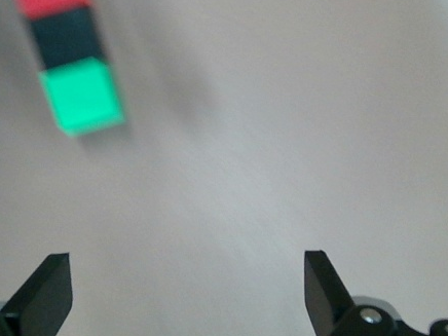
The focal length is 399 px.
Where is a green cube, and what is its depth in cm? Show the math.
Location: (83, 96)
Edges: (51, 107), (114, 87)
Span in pixels = √((114 - 51)² + (107 - 87)²) = 66 px
Physical span ≈ 3.8 cm
Distance from the camera = focal length × physical span / span in pixels = 399 × 3.8 / 66 = 23.0 cm
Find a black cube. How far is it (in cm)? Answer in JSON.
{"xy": [68, 36], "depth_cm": 22.4}
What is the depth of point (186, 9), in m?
0.271
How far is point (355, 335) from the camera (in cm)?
9.6
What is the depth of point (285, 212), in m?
0.303
